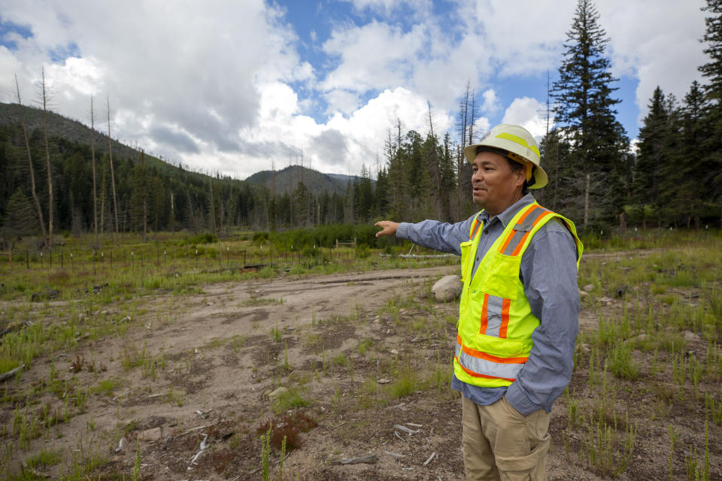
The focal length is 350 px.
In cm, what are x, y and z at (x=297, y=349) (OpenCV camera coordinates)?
(-122, 210, 668)

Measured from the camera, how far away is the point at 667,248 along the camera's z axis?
58.6 feet

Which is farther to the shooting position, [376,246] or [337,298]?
[376,246]

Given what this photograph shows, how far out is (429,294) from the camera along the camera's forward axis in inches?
399

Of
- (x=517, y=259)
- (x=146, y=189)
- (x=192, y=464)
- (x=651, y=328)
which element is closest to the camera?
(x=517, y=259)

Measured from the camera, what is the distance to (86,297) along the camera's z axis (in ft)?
40.7

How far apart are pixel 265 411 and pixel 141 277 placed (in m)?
14.6

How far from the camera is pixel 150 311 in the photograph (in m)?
10.4

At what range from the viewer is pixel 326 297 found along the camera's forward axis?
11.0m

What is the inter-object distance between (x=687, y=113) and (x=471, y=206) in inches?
835

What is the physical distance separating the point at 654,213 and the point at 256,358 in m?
37.3

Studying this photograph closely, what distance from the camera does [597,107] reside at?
1046 inches

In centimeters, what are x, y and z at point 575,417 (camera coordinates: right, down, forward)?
(235, 194, 381)

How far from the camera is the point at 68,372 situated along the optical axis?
624cm

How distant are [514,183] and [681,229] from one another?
35198mm

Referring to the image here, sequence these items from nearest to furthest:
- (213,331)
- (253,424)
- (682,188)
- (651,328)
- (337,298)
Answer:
(253,424), (651,328), (213,331), (337,298), (682,188)

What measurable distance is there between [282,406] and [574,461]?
3268 mm

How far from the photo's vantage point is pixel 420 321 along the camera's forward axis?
779cm

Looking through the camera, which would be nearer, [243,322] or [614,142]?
[243,322]

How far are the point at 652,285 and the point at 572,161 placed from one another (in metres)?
20.8

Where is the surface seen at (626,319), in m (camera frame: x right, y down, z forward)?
(4.88, 1.45, 6.40)

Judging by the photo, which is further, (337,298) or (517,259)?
(337,298)

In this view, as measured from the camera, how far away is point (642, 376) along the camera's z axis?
15.5 feet
